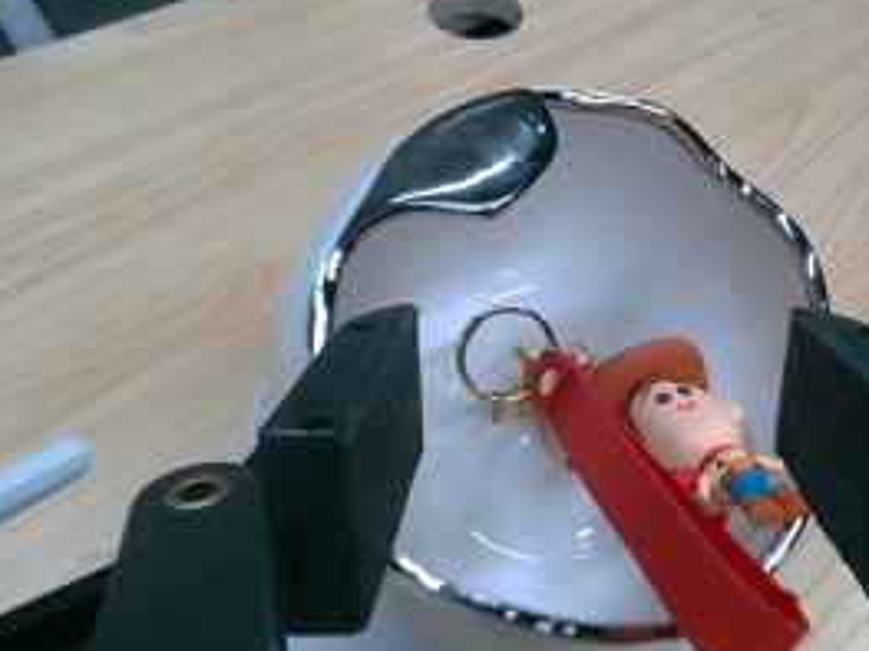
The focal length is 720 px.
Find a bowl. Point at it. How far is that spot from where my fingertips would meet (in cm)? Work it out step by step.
Where the fingertips would meet: at (593, 368), depth ≈ 11.4 cm
Bowl: at (550, 203), depth ≈ 20.1 cm
Ahead = object depth - fingertip depth = 20.1 - 11.4 = 8.7 cm
Right of the fingertips ≈ -0.5 cm
Down from the fingertips ≈ -4.0 cm
Straight-line distance = sqrt(ahead^2 + right^2 + down^2) = sqrt(8.7^2 + (-0.5)^2 + (-4.0)^2) = 9.6 cm
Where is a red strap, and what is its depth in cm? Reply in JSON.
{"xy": [735, 609], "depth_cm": 12.7}
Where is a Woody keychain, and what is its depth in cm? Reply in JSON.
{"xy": [665, 477], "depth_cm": 15.3}
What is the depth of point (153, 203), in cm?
27.9
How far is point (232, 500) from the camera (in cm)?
6.5
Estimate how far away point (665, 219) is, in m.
0.201
